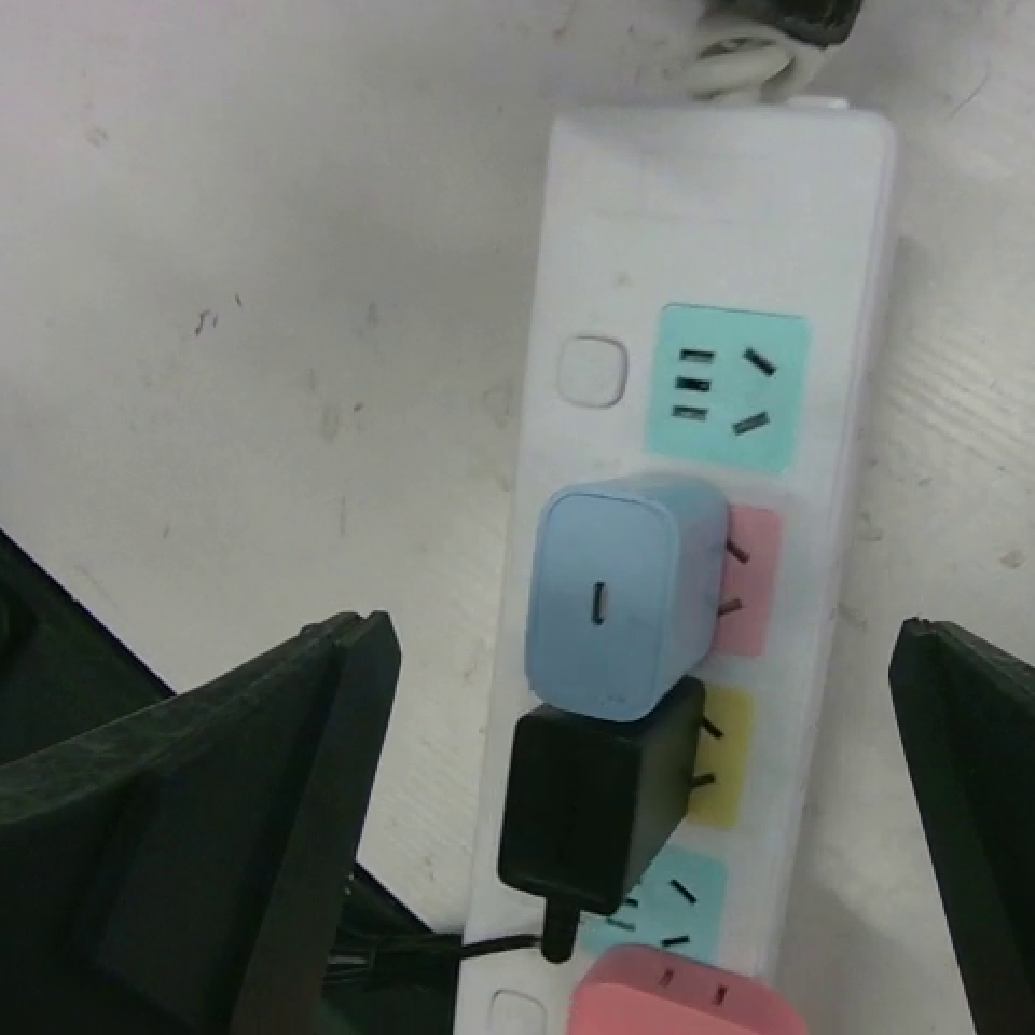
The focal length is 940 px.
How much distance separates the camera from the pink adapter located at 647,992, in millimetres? about 209 mm
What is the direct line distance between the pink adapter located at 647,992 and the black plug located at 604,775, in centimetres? about 7 cm
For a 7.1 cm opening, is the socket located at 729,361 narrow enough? yep
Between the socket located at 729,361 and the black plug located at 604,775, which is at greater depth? the socket
